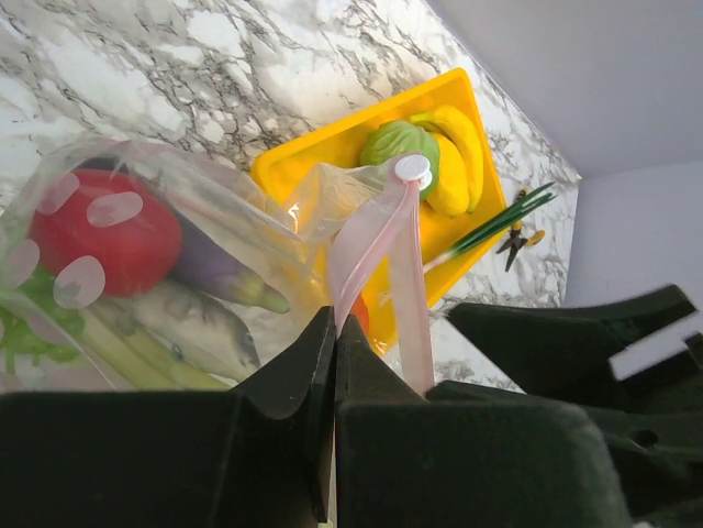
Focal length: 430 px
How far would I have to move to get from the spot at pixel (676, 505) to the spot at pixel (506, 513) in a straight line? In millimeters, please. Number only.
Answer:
171
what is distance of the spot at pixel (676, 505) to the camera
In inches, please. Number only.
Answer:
5.9
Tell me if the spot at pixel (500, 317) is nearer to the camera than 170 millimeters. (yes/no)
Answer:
No.
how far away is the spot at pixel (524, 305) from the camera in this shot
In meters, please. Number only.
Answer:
0.815
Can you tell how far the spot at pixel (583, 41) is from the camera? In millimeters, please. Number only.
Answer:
643
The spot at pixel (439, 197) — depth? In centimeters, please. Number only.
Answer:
58.1
